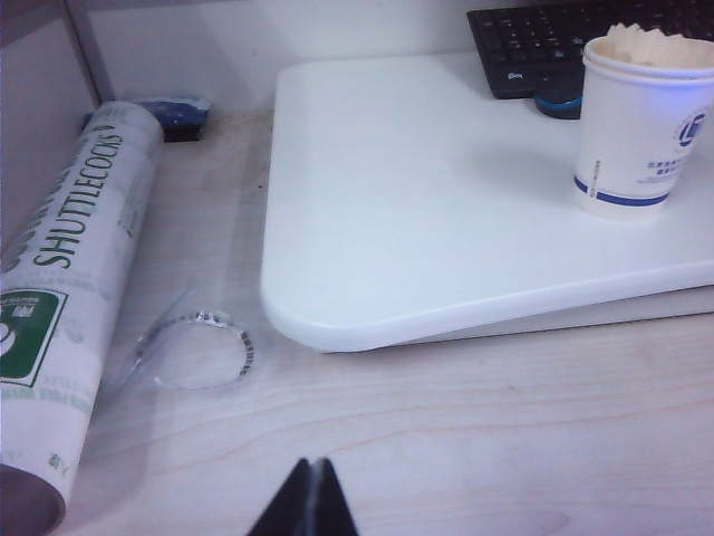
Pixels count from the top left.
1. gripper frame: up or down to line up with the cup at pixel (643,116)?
up
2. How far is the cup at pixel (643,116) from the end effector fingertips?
25.8 cm
